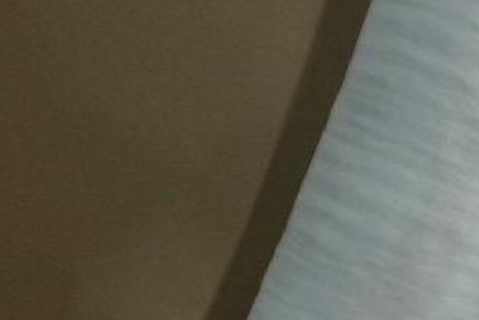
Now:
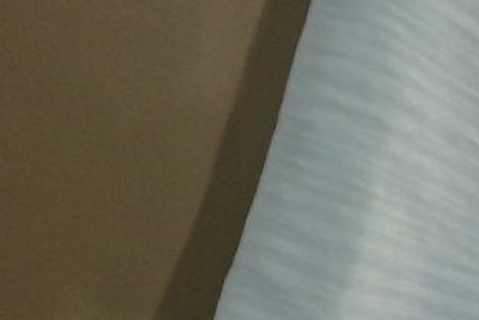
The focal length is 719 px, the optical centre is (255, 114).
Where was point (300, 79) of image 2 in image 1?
[379, 32]
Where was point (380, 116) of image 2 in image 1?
[467, 77]
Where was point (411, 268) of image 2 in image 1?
out of view
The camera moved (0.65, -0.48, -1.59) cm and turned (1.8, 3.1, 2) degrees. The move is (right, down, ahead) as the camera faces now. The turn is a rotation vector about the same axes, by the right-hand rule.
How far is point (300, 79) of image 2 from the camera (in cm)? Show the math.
Same point in image 1: (379, 32)
Lens distortion: small
Without the rotation = (379, 32) rotated by (-1.8, -3.1, -2) degrees = (336, 52)
Disparity in x = 336 - 300 = 36 px
Pixels from centre = 336 - 255 = 81 px
Depth = (focal length · move right - pixels from centre · move ahead) / disparity = (719 · 0.65 - 81 · (-1.59)) / 36 = (467.35 - (-128.79)) / 36 = 596.14 / 36 = 16.6 cm
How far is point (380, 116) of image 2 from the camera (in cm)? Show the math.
Same point in image 1: (467, 77)
Lens distortion: small
Without the rotation = (467, 77) rotated by (-1.8, -3.1, -2) degrees = (424, 93)
Disparity in x = 424 - 380 = 44 px
Pixels from centre = 424 - 255 = 169 px
Depth = (focal length · move right - pixels from centre · move ahead) / disparity = (719 · 0.65 - 169 · (-1.59)) / 44 = (467.35 - (-268.71)) / 44 = 736.06 / 44 = 16.7 cm
